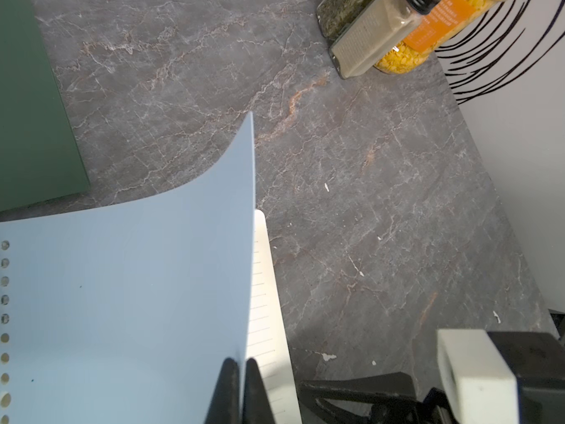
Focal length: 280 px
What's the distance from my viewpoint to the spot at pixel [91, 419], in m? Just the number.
0.143
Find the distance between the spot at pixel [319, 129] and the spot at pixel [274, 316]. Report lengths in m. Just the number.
0.190
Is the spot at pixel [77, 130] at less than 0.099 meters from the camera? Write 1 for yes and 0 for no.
0
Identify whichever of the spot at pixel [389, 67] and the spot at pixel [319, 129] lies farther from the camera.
spot at pixel [389, 67]
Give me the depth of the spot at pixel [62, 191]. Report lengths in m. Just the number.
0.167
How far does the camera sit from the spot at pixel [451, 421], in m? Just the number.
0.199
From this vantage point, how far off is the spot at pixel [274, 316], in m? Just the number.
0.235
